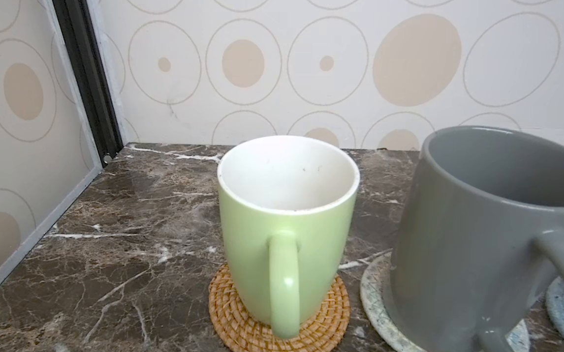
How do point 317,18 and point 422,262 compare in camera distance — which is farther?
point 317,18

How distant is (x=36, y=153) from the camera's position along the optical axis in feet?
1.207

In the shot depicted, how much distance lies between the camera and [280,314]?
15.2cm

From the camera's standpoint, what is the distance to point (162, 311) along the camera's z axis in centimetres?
23.7

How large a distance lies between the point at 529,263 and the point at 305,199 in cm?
12.6

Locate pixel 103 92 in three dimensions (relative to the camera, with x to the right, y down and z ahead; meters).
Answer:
(-0.259, -0.112, 0.459)

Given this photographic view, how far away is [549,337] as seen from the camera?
0.246m

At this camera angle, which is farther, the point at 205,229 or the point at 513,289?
the point at 205,229

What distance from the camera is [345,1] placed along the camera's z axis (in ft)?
1.402

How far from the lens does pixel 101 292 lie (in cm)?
24.8

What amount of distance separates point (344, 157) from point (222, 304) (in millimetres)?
133

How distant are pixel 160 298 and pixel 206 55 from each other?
319mm

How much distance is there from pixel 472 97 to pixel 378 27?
0.516ft

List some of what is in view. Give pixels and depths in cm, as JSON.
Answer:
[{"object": "green cup", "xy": [286, 229], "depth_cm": 16.7}]

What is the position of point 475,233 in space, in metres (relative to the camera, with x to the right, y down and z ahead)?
(0.092, 0.027, 0.170)

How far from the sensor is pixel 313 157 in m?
0.231

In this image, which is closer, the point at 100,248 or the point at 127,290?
the point at 127,290

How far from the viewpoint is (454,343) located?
0.680ft
